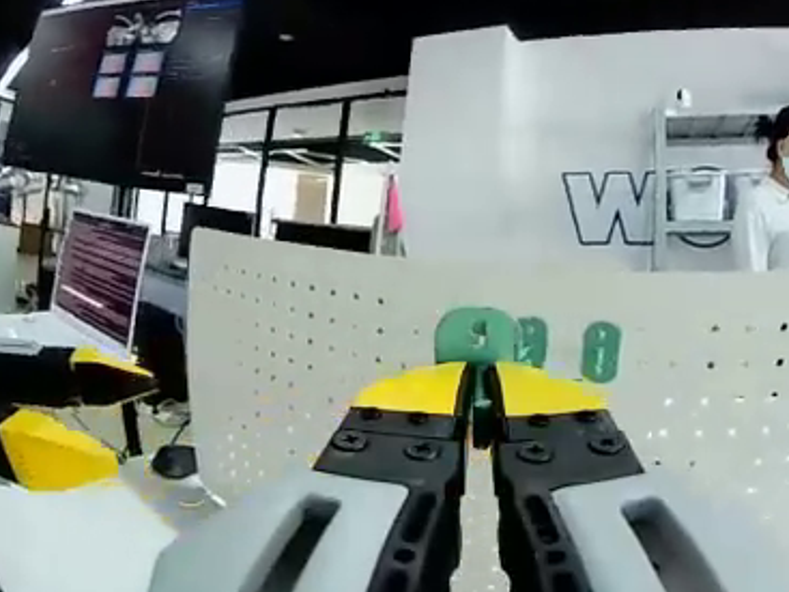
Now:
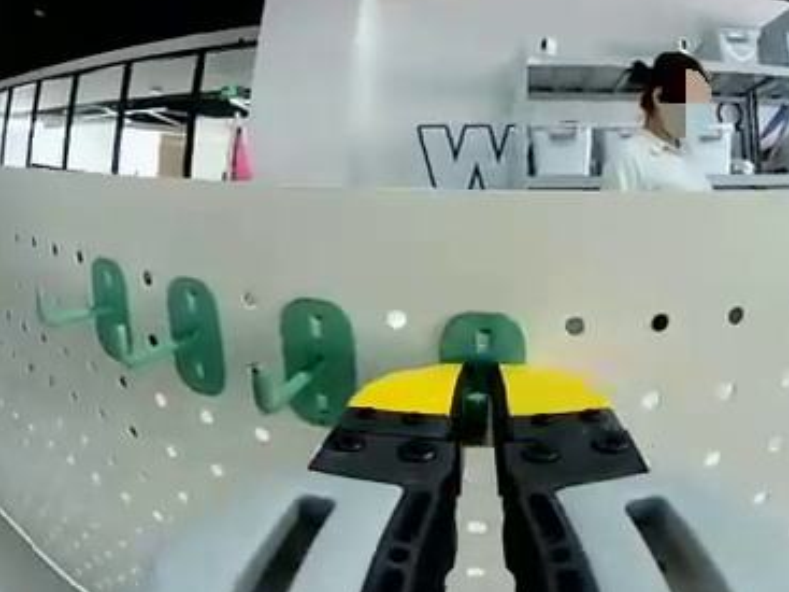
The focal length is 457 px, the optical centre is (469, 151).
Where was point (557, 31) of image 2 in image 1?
[691, 80]
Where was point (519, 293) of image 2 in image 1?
[691, 313]
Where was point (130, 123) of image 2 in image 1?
[272, 163]
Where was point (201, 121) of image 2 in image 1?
[348, 164]
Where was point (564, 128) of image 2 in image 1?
[699, 175]
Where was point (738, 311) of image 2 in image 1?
[783, 322]
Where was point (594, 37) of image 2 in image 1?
[725, 83]
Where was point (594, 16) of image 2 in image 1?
[723, 62]
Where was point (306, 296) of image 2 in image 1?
[599, 319]
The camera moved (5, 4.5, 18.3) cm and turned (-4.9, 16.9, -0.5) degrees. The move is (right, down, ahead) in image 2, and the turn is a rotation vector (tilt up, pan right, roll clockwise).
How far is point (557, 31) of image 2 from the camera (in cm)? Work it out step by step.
In image 1: (691, 80)
Lens distortion: too large to triangulate
Depth by eye ≈ 267.9 cm
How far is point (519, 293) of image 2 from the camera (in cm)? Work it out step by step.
In image 1: (691, 313)
Lens distortion: too large to triangulate
Depth by eye ≈ 12.3 cm
